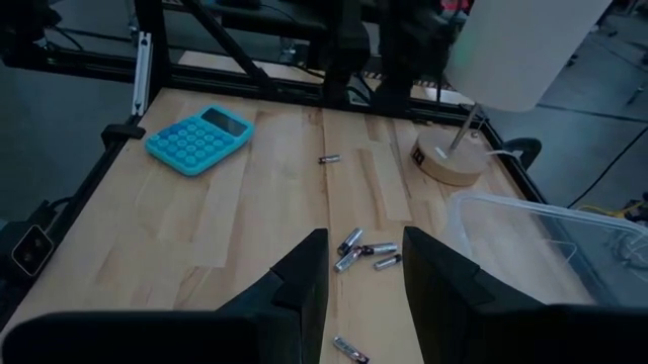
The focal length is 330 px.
my fingertips and the silver battery near [342, 345], less than 160 mm apart?
[A] No
[B] Yes
A
vertical offset of the black-and-silver battery near [345, 247] from the tool axis in the gripper frame?
[A] down 185 mm
[B] up 185 mm
A
How far in front of the end effector tip, along its axis, is the black-and-silver battery near [345, 247]?
[A] 297 mm
[B] 631 mm
[C] 140 mm
A
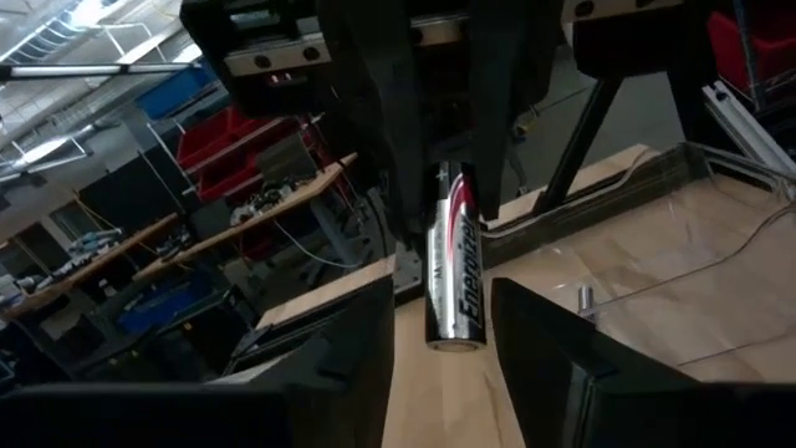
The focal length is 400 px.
vertical offset of the black-and-silver battery near [454, 291] from the tool axis in the gripper frame?
up 9 mm
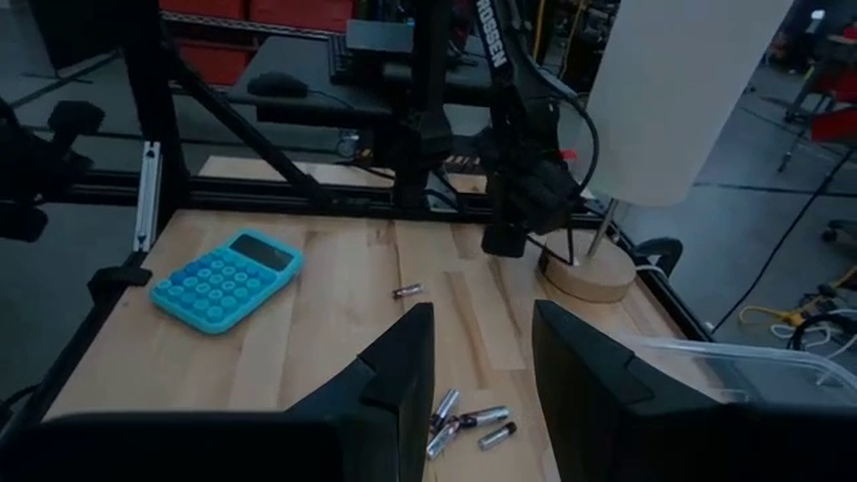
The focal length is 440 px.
vertical offset of the silver battery near [498, 435] from the tool axis in the gripper frame?
[A] up 271 mm
[B] down 271 mm
B
